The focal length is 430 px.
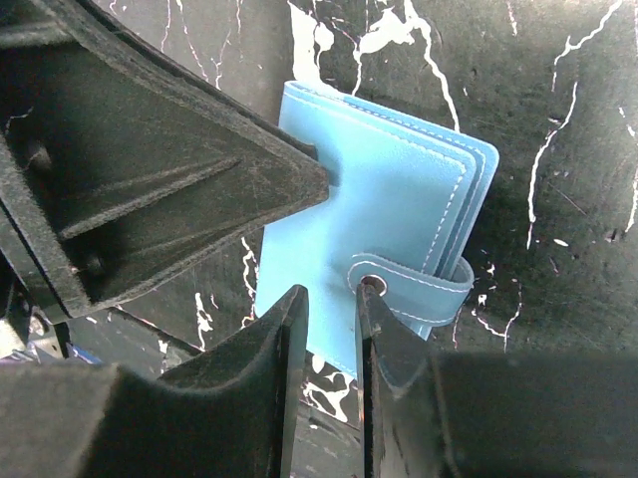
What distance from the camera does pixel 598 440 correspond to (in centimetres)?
2.9

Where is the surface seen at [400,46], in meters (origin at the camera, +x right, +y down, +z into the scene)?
(0.027, -0.063, 0.140)

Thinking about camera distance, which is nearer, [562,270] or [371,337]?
[371,337]

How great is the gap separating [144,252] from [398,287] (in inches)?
3.23

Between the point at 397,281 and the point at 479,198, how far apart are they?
0.040 m

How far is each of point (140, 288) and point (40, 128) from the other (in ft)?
0.143

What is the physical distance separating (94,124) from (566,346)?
0.533 feet

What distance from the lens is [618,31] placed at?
0.357 feet

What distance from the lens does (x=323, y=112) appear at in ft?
0.475

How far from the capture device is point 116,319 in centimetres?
32.0

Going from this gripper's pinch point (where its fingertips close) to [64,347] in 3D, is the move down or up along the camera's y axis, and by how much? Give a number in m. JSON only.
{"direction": "down", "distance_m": 0.072}

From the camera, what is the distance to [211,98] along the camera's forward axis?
109mm

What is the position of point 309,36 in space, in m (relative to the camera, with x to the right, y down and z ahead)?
(-0.003, -0.072, 0.155)

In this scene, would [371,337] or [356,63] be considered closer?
[371,337]

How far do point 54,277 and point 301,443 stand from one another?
206mm

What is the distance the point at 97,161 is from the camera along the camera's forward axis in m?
0.106

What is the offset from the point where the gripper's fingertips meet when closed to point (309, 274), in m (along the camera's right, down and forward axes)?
(-0.007, -0.005, 0.025)

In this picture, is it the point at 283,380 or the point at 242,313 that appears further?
the point at 242,313

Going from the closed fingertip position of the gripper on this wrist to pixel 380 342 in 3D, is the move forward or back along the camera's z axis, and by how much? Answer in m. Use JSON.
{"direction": "back", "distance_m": 0.058}

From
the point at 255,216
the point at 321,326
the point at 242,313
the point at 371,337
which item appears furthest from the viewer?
the point at 242,313

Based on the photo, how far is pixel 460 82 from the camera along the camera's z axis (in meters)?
0.135

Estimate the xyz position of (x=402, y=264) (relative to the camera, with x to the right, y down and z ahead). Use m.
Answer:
(0.029, 0.009, 0.150)

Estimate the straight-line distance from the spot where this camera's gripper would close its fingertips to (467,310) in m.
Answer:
0.058

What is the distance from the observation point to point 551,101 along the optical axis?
0.123 meters

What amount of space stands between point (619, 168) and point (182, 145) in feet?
0.405

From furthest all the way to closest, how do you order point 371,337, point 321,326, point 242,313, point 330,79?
point 242,313
point 321,326
point 330,79
point 371,337

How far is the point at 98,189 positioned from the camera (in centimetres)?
10.9
